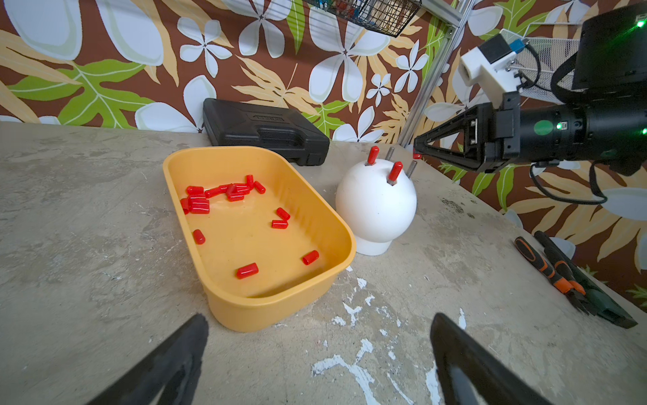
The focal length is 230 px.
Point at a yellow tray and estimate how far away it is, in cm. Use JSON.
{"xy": [250, 302], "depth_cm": 16.8}
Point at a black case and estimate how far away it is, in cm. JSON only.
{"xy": [275, 128], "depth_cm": 46.5}
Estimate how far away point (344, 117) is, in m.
0.724
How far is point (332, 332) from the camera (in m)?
0.237
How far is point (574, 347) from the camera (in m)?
0.314
